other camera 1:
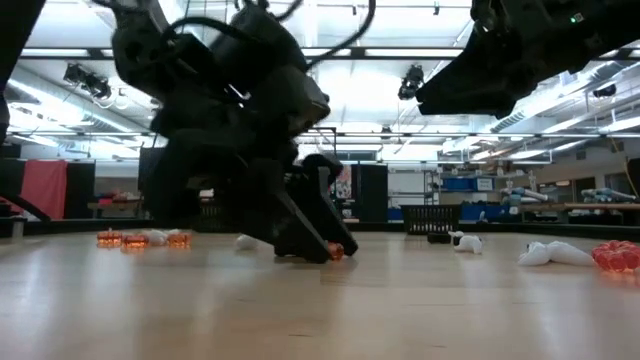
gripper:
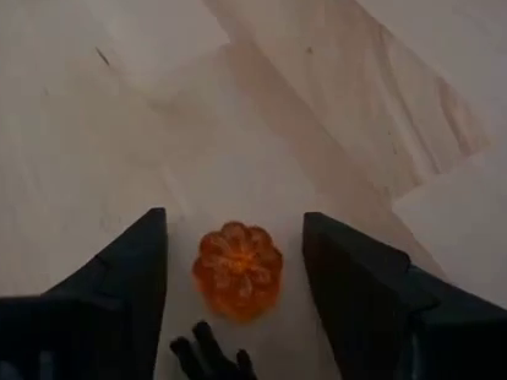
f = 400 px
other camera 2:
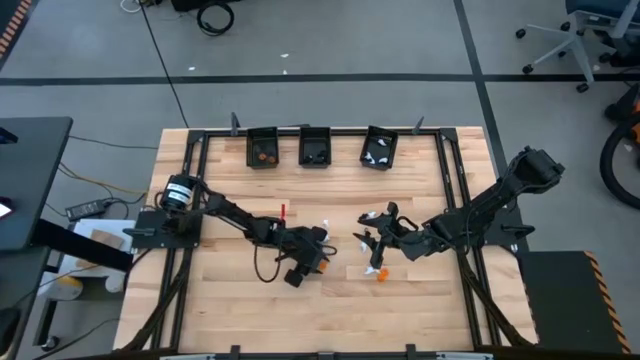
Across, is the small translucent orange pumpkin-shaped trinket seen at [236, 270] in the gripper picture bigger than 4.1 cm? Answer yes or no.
no
